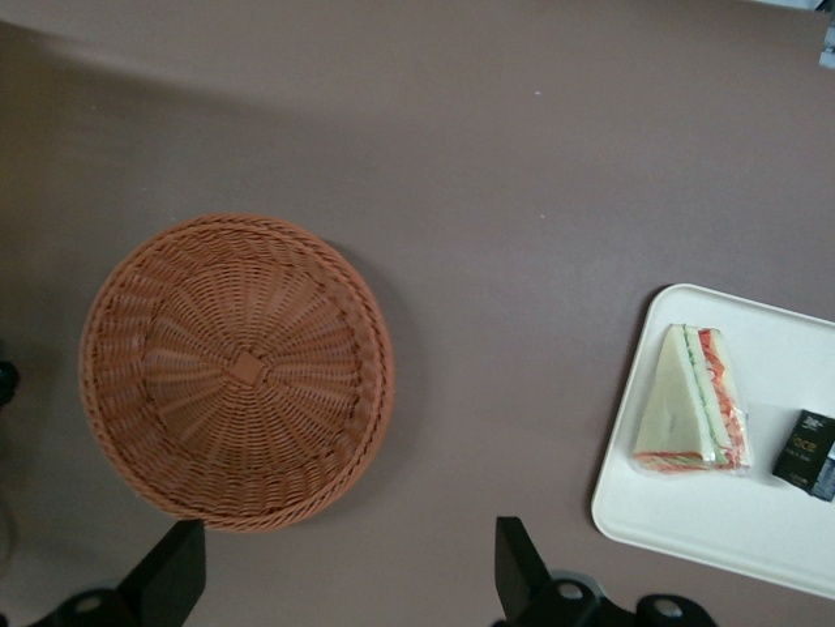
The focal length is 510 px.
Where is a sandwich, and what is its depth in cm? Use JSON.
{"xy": [692, 430], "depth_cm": 43.3}
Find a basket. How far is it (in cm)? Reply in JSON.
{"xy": [239, 365], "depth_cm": 50.7}
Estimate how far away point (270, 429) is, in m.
0.51
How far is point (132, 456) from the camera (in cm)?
47.8
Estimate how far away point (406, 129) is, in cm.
50.3
